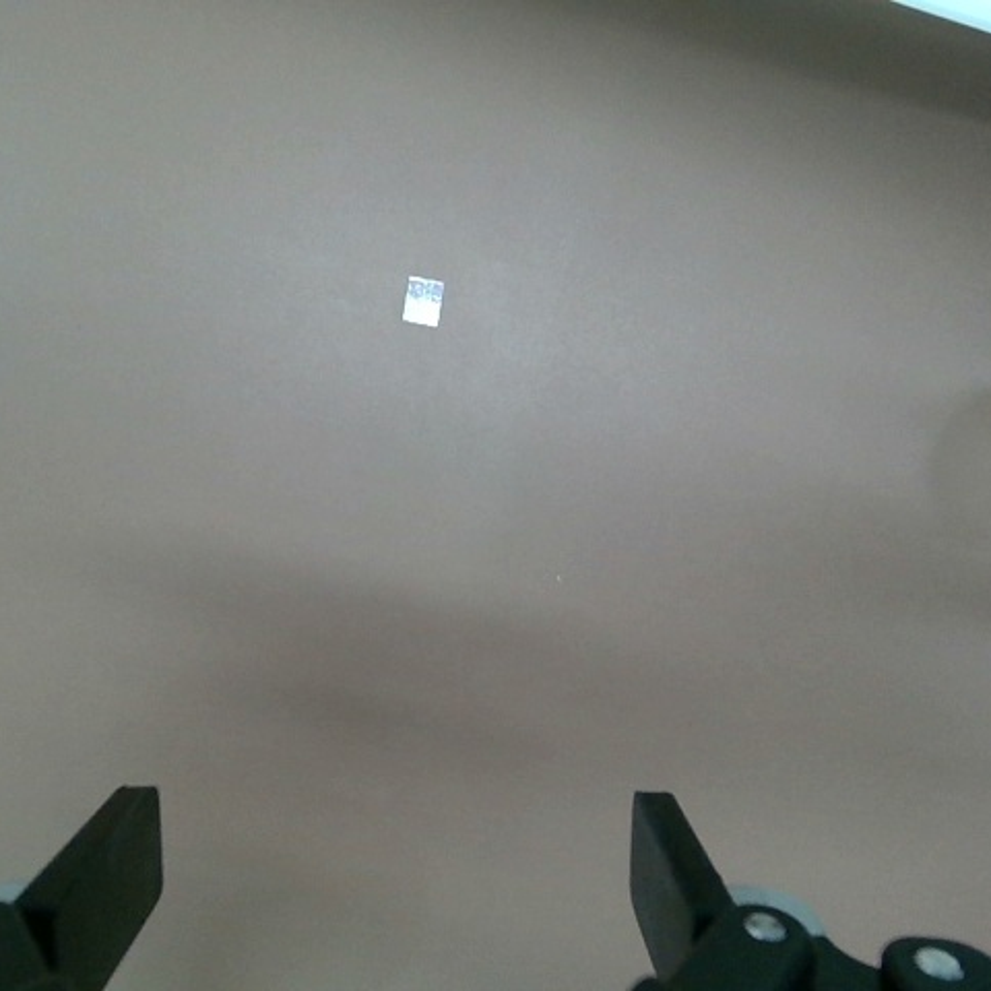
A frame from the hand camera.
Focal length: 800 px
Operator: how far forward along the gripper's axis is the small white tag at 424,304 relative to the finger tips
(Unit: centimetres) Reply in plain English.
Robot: The forward offset of the small white tag at 424,304 from the gripper's fingertips along the gripper's axis is 39.0 centimetres.
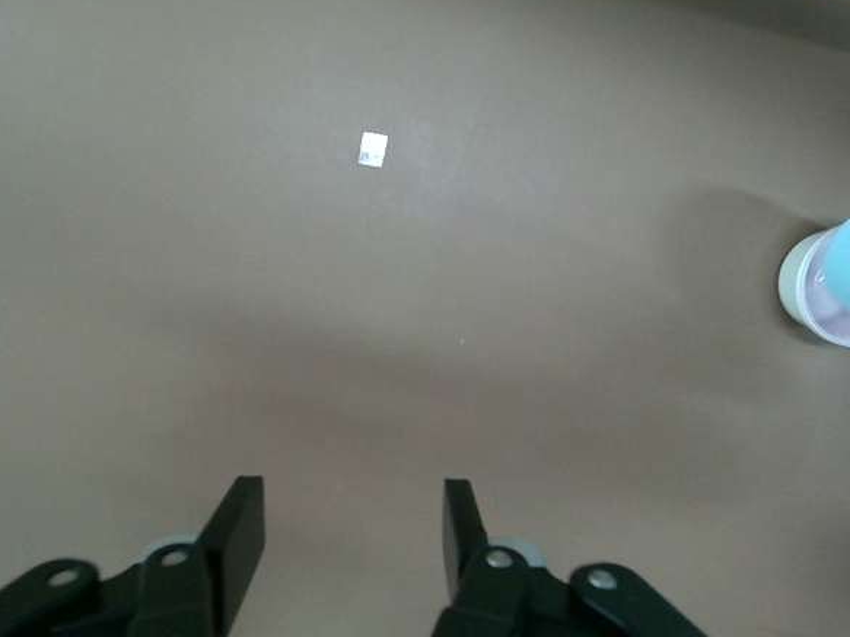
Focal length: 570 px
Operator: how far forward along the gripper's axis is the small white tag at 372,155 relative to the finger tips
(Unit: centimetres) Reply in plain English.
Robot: The forward offset of the small white tag at 372,155 from the gripper's fingertips along the gripper's axis is 40.1 centimetres.
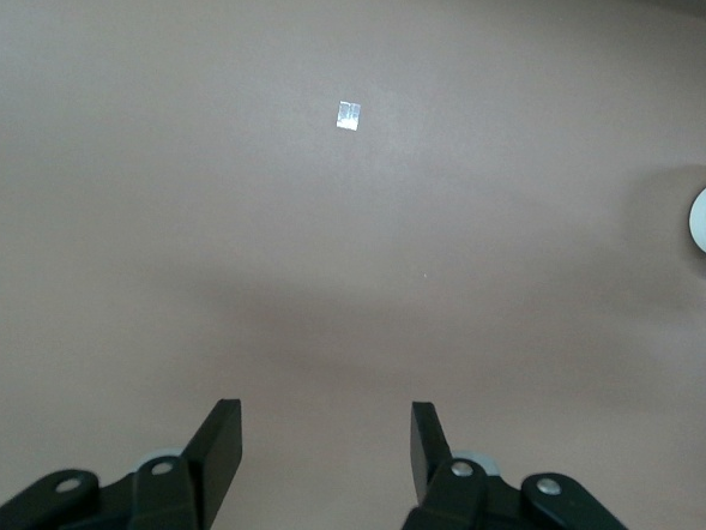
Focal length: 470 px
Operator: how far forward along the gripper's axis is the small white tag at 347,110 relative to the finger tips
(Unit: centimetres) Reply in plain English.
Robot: The forward offset of the small white tag at 347,110 from the gripper's fingertips along the gripper's axis is 39.3 centimetres.
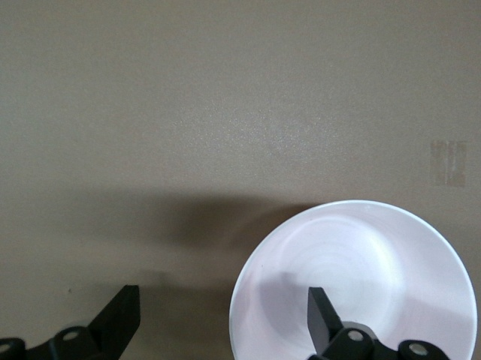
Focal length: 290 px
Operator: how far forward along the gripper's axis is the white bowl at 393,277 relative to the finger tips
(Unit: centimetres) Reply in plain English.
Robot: The forward offset of the white bowl at 393,277 from the gripper's fingertips along the gripper's axis is 1.0 centimetres.
